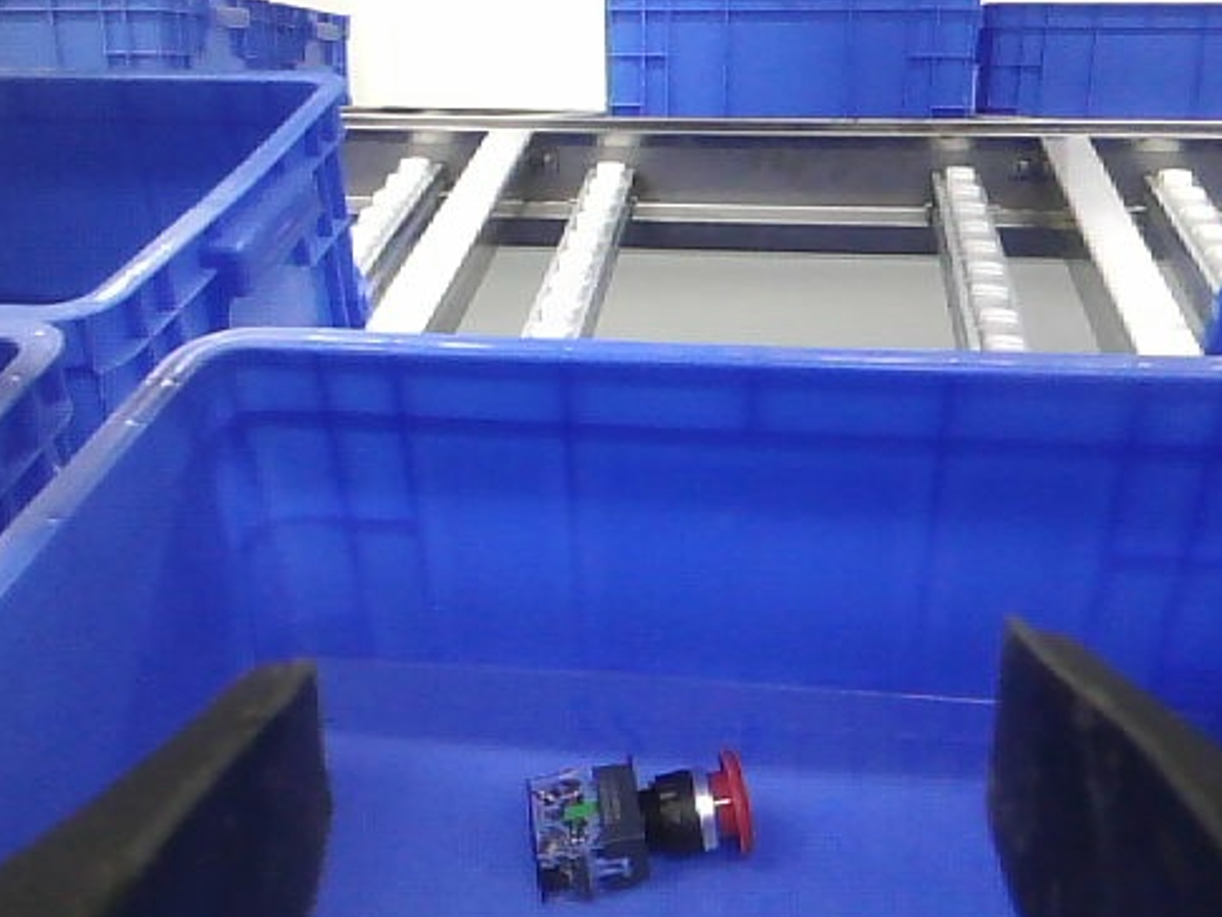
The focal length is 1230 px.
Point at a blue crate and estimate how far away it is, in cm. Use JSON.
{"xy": [694, 49], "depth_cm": 134.4}
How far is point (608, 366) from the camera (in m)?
0.441
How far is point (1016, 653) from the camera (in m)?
0.112
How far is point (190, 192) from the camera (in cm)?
78.2
